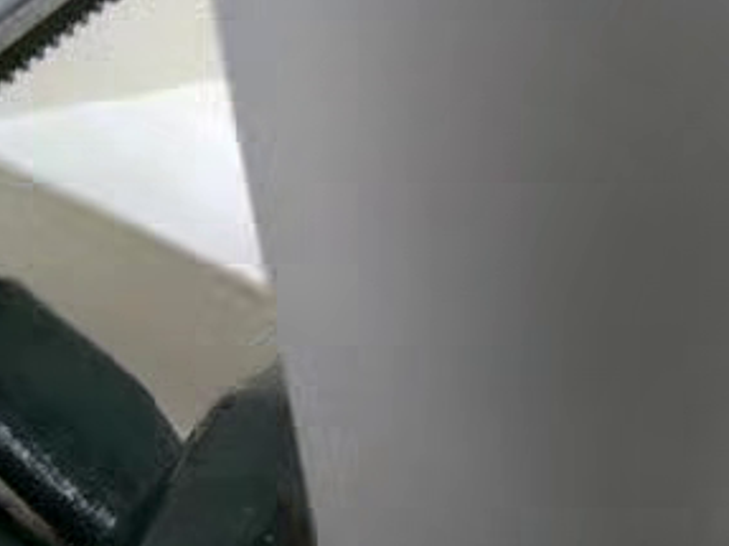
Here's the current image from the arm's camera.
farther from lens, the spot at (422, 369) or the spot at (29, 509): The spot at (29, 509).
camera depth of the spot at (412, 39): 2.1 inches.
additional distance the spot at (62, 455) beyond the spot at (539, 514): 2.5 inches.
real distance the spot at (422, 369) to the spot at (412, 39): 0.7 inches.
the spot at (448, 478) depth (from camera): 2.2 inches.
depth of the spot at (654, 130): 2.0 inches.
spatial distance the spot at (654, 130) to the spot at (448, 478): 0.9 inches.
